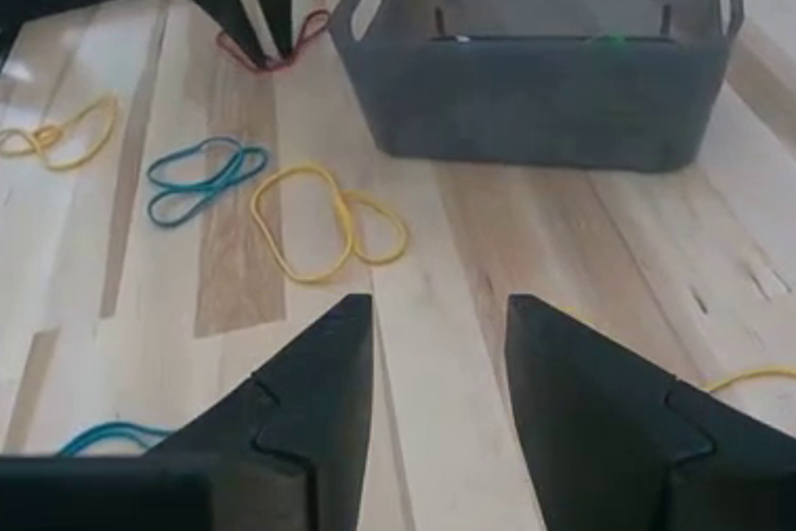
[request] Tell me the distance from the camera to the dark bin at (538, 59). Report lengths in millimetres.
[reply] 305
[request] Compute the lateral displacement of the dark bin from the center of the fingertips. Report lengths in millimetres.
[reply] right by 60
